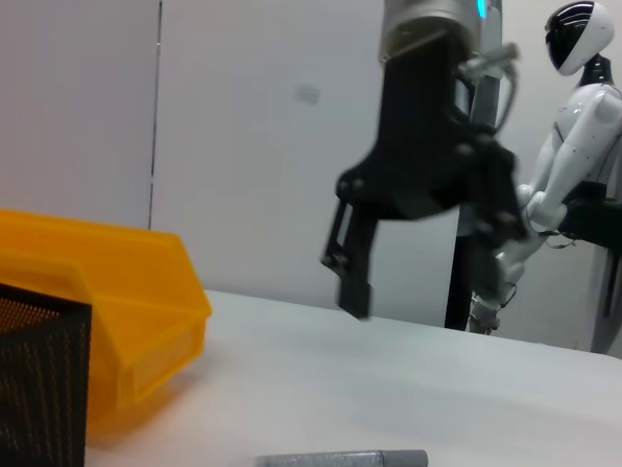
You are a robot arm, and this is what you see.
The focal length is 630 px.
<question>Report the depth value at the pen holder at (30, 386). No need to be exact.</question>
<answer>In camera coordinates, the pen holder at (30, 386) has a depth of 31 centimeters.</answer>
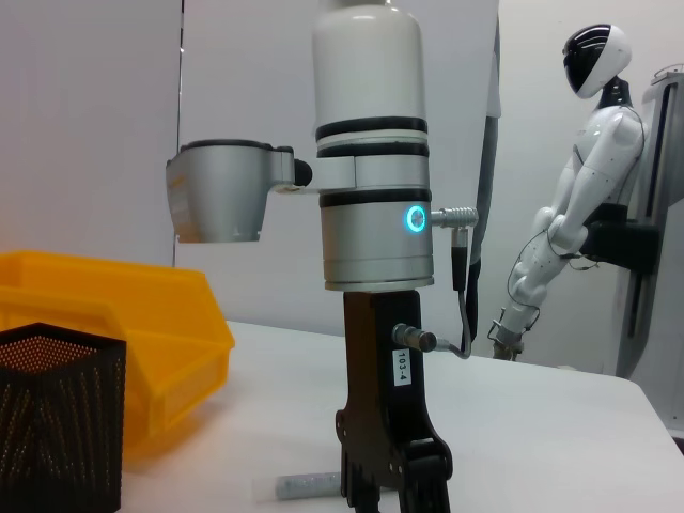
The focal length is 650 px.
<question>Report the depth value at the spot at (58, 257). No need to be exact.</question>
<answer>In camera coordinates, the spot at (58, 257) has a depth of 60 centimeters.</answer>
